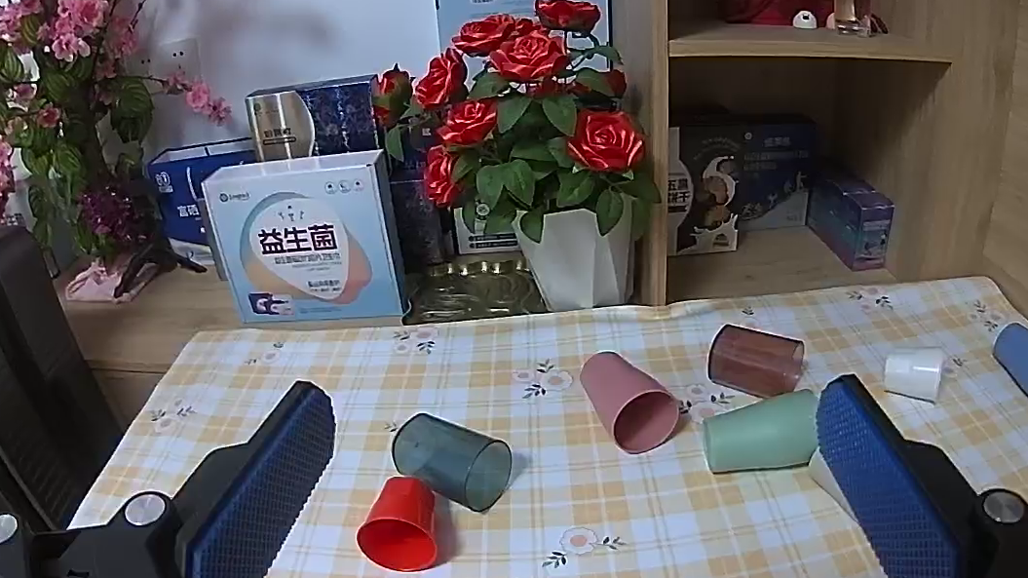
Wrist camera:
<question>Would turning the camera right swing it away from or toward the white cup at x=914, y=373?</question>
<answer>toward</answer>
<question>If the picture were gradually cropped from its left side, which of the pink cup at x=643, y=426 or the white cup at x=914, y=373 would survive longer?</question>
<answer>the white cup</answer>
